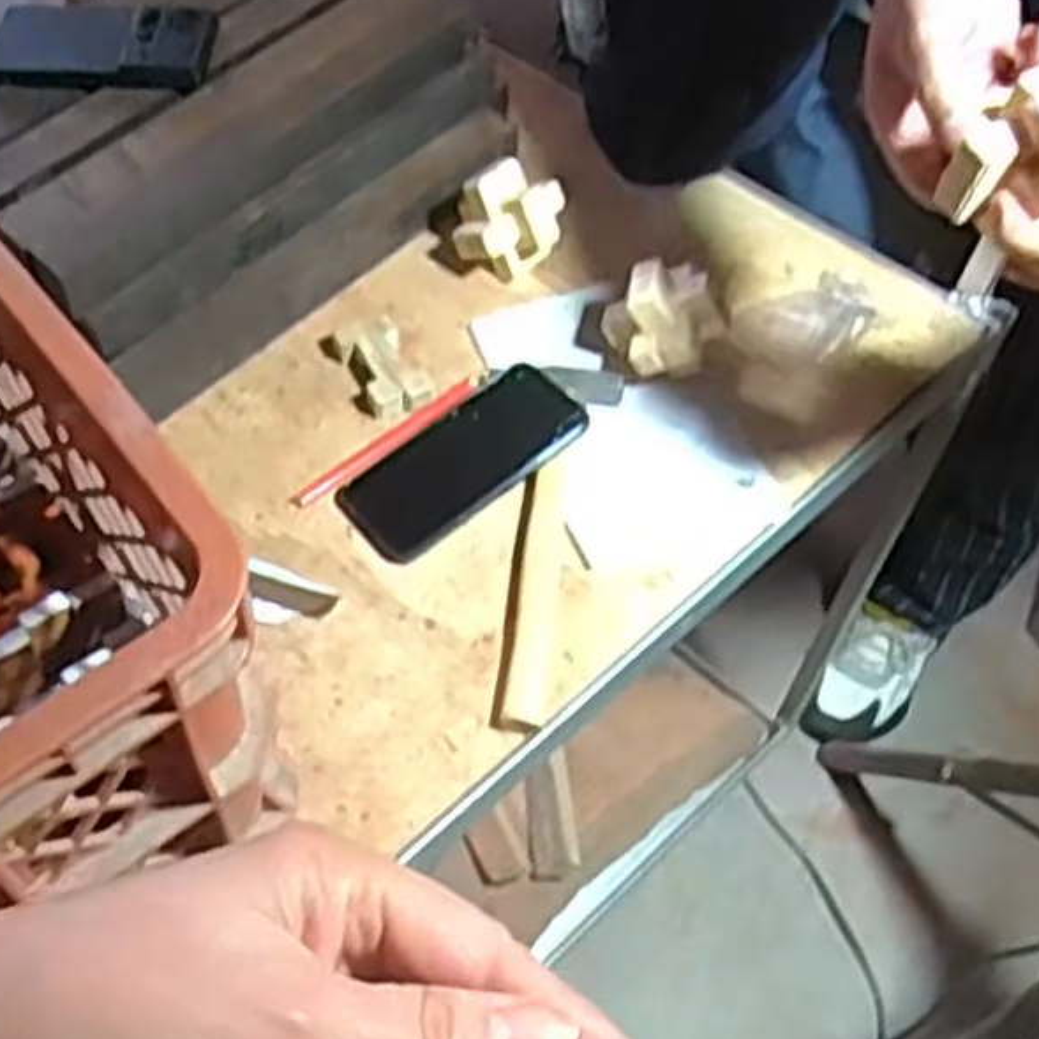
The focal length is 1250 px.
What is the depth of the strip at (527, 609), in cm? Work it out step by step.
Edge pixels: (549, 461), (519, 731)
Actual size across the line of sight ≈ 17.0 cm
Apparent size = √((549 - 519)² + (731 - 461)²) = 272 px
Depth = focal length × actual size / apparent size = 1250 × 17.0 / 272 = 78.1 cm
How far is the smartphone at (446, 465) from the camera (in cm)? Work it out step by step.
Edge pixels: (362, 538), (564, 390)
Actual size across the line of sight ≈ 16.7 cm
Apparent size = √((564 - 362)² + (538 - 390)²) = 250 px
Depth = focal length × actual size / apparent size = 1250 × 16.7 / 250 = 83.5 cm
